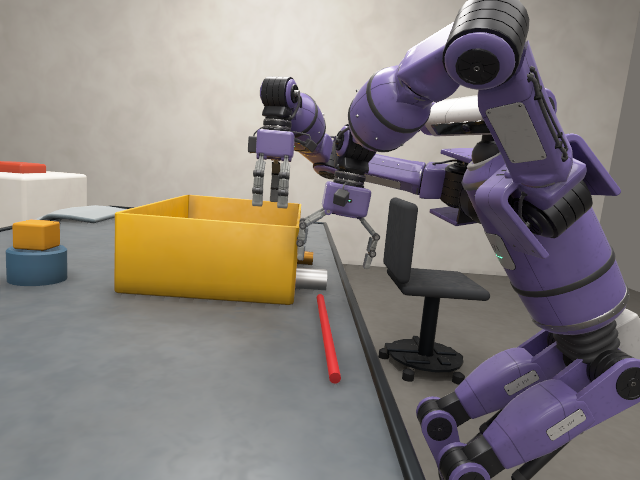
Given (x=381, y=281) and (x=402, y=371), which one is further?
(x=381, y=281)

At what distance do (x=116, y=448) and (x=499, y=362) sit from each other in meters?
1.00

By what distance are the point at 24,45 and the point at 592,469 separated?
19.566ft

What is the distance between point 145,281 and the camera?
97.0cm

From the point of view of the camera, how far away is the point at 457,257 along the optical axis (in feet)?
17.23

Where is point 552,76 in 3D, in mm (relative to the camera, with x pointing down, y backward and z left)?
(-1831, -4940, -2604)

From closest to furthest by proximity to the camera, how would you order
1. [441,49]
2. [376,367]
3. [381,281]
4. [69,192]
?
[441,49] < [376,367] < [69,192] < [381,281]

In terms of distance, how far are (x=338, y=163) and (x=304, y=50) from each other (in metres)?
4.37

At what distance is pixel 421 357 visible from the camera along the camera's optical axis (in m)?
2.52

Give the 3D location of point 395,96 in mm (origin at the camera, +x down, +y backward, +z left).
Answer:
(-226, -693, -119)

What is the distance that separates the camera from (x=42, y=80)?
15.629 feet

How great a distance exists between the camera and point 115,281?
96.9 cm

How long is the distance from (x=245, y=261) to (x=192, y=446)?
20.43 inches

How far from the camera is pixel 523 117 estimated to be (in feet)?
2.09

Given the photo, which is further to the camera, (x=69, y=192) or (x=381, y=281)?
(x=381, y=281)

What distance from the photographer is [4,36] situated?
4678 mm

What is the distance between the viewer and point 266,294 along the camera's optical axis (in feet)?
3.23

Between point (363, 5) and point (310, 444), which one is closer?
point (310, 444)

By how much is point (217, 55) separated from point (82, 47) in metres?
1.43

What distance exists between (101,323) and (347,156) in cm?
55.4

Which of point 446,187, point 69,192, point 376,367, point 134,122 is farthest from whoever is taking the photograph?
point 134,122

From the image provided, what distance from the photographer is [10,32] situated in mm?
4674

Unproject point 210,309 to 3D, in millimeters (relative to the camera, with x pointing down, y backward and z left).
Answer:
(146, -924, 229)
